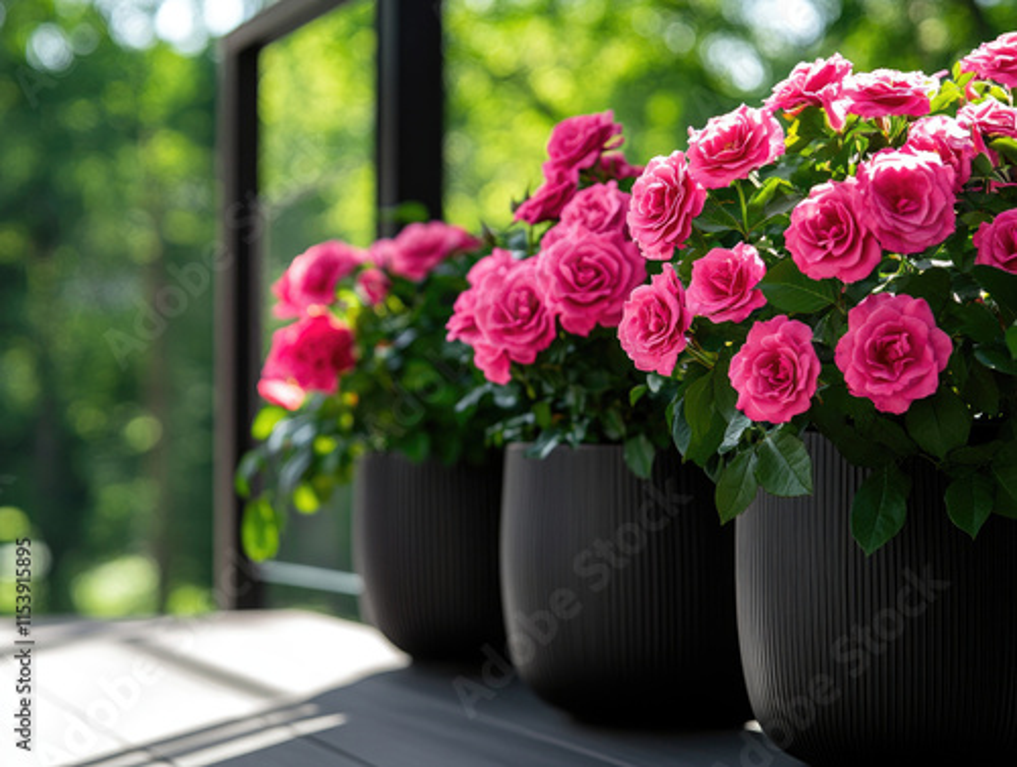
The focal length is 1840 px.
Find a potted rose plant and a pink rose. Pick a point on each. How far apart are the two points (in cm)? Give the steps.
Potted rose plant: pixel (594, 460), depth ≈ 187.4 cm
Pink rose: pixel (509, 320), depth ≈ 183.5 cm
Gap across the image ≈ 16.6 cm
Depth gap = 187.4 − 183.5 = 3.9 cm
Distance = √(gap across the image² + depth gap²) = √(16.6² + 3.9²) = 17.1 cm
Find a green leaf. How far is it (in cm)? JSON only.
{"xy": [879, 507], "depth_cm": 156.3}
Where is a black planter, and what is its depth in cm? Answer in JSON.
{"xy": [619, 588], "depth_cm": 185.5}
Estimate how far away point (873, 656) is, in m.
1.61
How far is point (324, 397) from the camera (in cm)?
234.6
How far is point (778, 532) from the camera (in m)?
1.66
